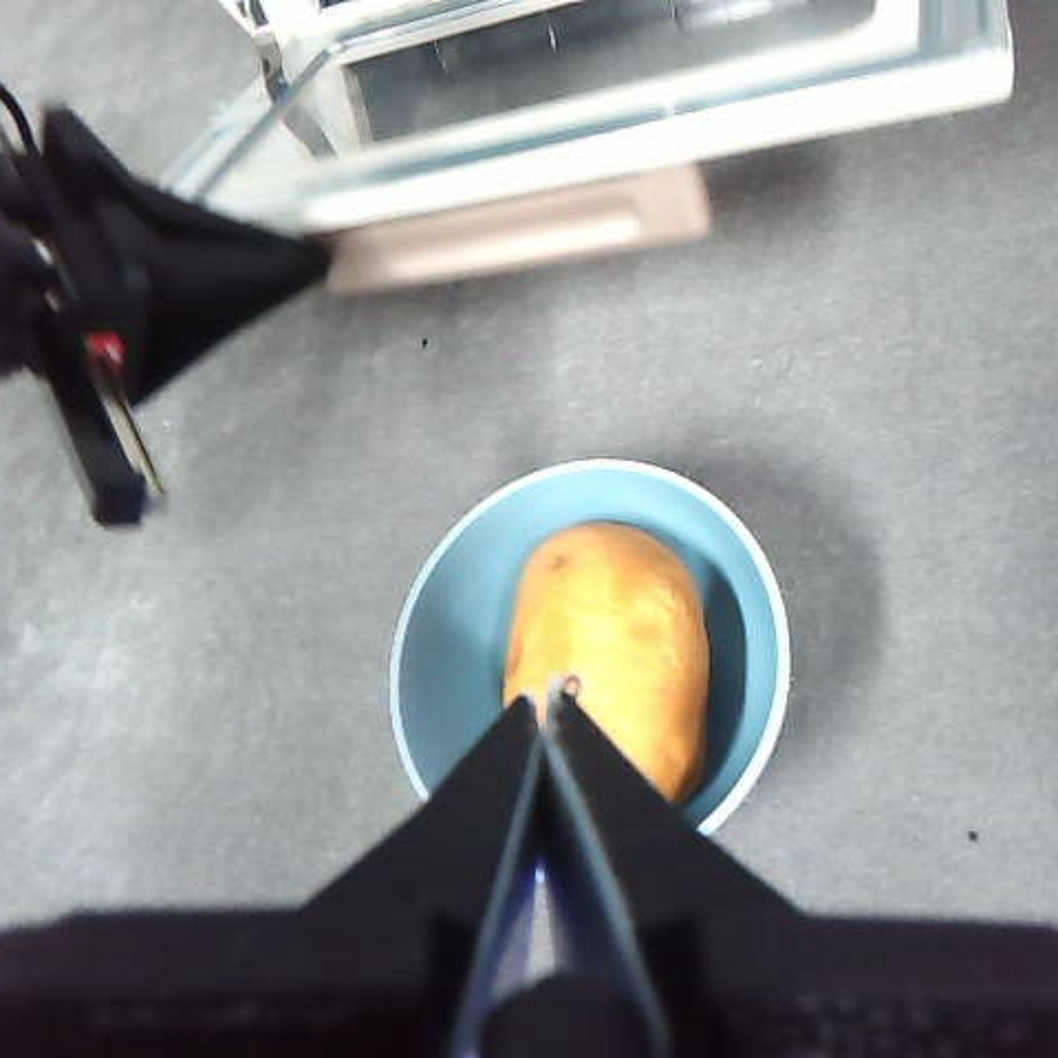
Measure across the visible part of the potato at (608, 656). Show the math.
Real size ≈ 5.7 cm
Edges: (510, 641), (709, 672)
Size in the image = √((709 − 510)² + (672 − 641)²) = 201 px
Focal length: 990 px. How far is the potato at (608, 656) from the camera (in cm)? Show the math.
Depth = focal length × real size ÷ size in the image = 990 × 5.7 ÷ 201 = 28.1 cm
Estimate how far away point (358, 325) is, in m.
0.43
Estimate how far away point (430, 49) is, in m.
0.46
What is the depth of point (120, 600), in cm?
43.0
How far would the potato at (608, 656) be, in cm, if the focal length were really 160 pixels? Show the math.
Depth = focal length × real size ÷ size in the image = 160 × 5.7 ÷ 201 = 4.5 cm
